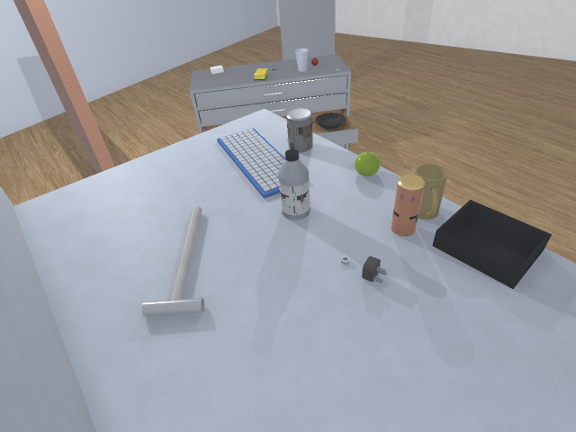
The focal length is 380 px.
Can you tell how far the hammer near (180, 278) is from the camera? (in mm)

About 746 mm

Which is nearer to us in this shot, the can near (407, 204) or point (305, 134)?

The can near (407, 204)

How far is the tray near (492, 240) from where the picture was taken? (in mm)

About 797 mm

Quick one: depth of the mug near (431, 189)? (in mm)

About 807 mm

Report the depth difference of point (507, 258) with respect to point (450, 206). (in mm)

About -140 mm

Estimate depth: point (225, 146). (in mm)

About 1167 mm

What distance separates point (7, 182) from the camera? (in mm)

About 2380 mm

